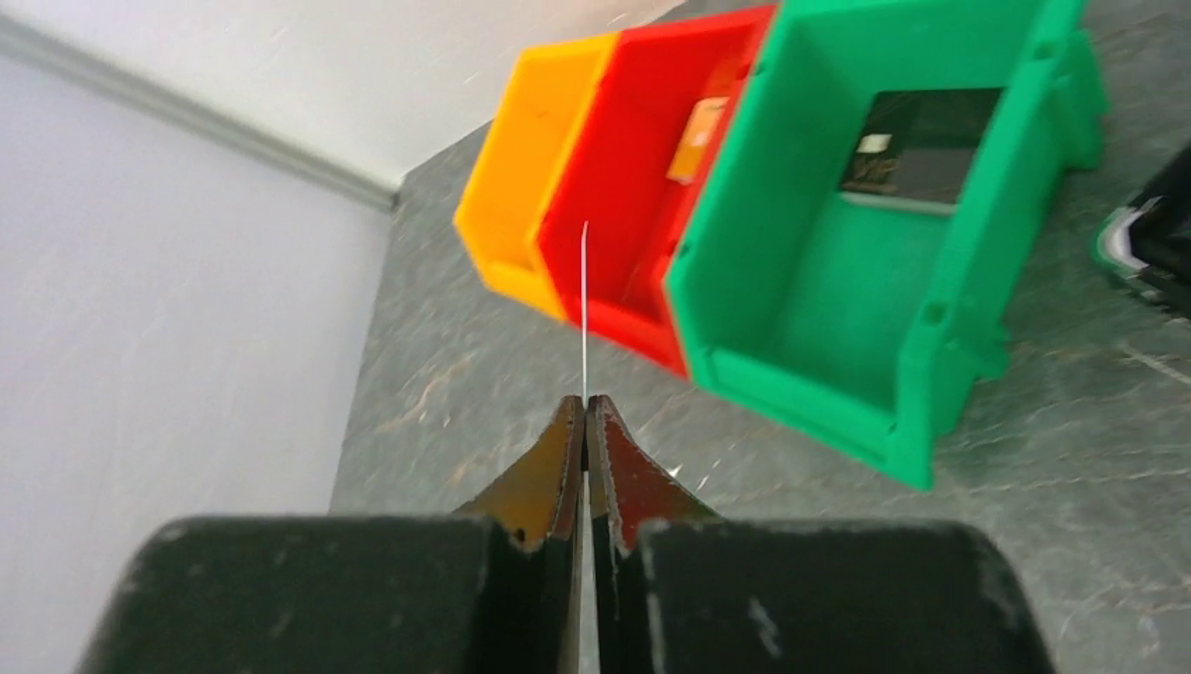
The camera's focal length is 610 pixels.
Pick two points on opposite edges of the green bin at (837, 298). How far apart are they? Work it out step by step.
Real span ~ 12.7 cm
Opposite edges: (733, 124), (1025, 255)
Apparent span = sqrt((1025 - 733)**2 + (255 - 124)**2) = 320 px
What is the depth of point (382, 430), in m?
0.639
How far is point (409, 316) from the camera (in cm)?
66.7
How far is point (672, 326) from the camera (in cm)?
30.3
